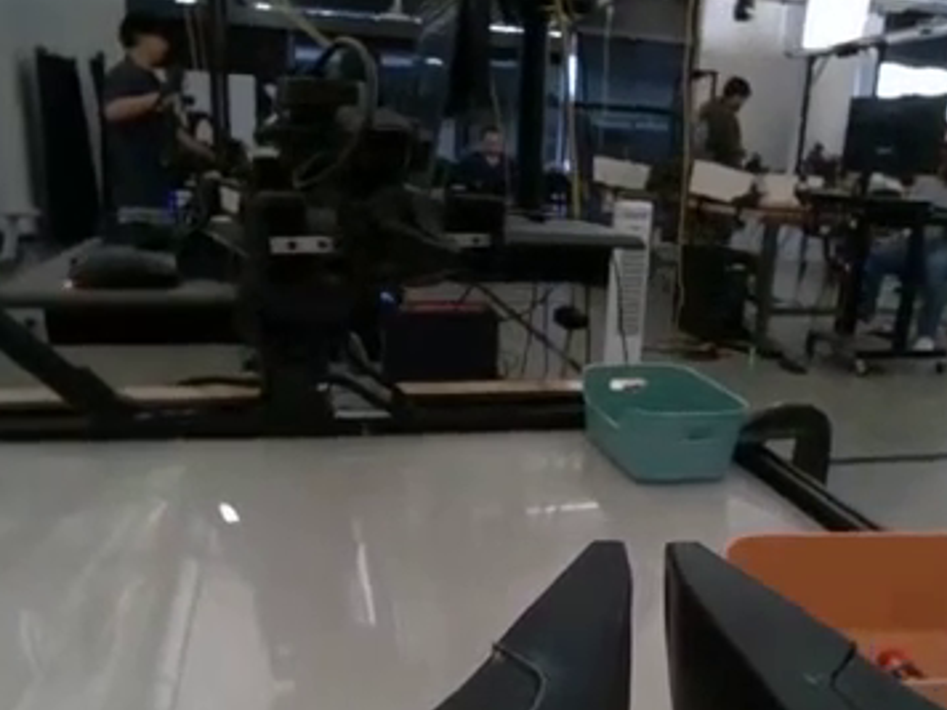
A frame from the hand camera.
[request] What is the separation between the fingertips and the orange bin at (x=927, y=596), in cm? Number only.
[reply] 40.0
